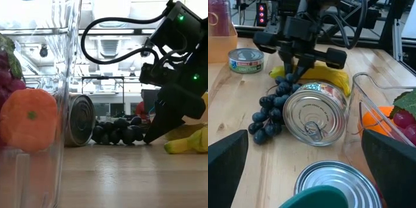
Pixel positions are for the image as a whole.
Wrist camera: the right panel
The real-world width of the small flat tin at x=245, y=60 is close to 80 mm.
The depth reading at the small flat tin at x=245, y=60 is 444 mm.
